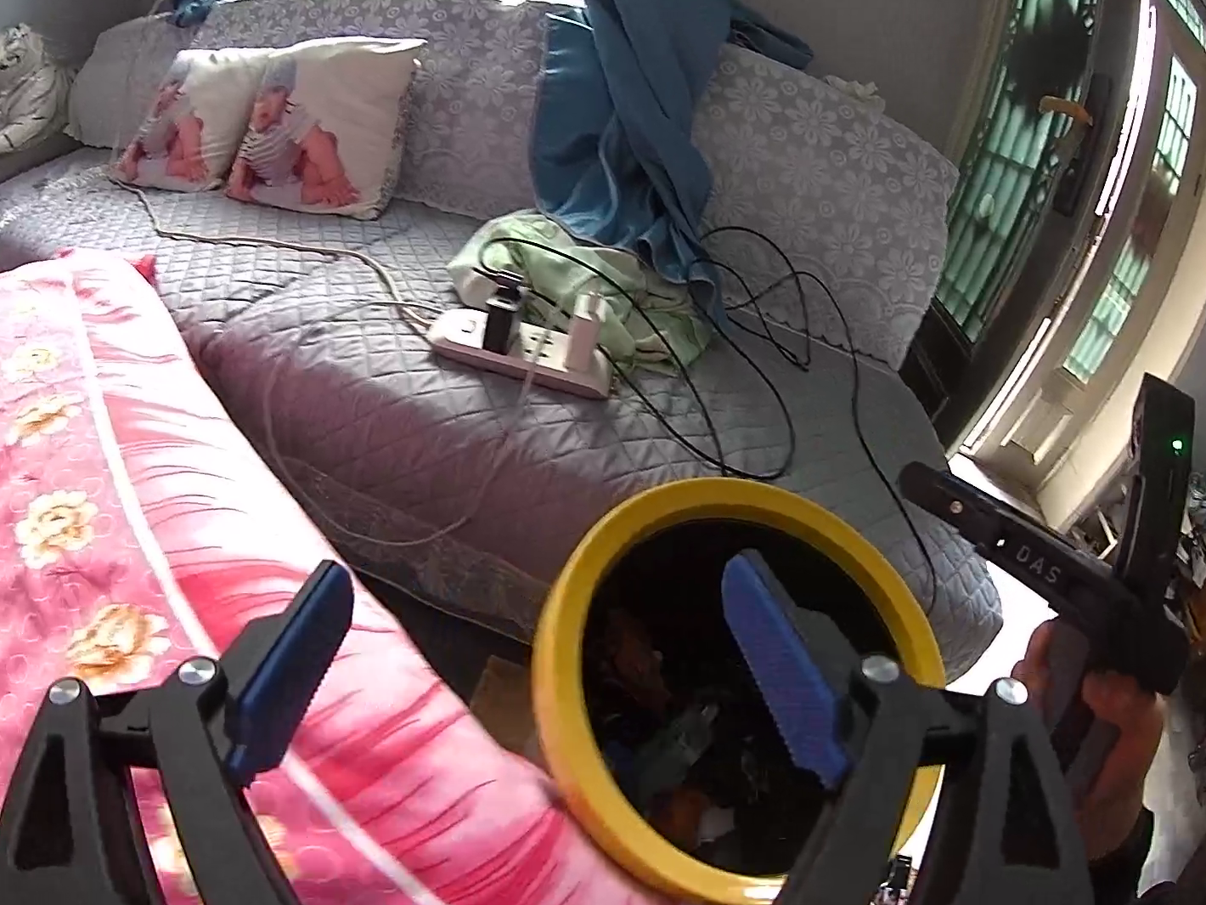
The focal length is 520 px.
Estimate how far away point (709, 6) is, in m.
0.688
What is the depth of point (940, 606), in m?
0.414
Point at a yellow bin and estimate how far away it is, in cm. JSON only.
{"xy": [605, 813], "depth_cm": 17.0}
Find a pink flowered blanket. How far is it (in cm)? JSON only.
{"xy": [148, 499], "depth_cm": 20.3}
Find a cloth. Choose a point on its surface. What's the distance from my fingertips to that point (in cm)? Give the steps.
Where the fingertips would meet: at (537, 559), depth: about 13.1 cm
Cloth: at (633, 346), depth: about 59.3 cm
Forward = object depth - fingertip depth = 59.3 - 13.1 = 46.2 cm
Right of the fingertips: about 11.1 cm
Down from the fingertips: about -12.4 cm
Total distance = sqrt(forward^2 + right^2 + down^2) = sqrt(46.2^2 + 11.1^2 + (-12.4)^2) = 49.1 cm
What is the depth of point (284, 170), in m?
0.821
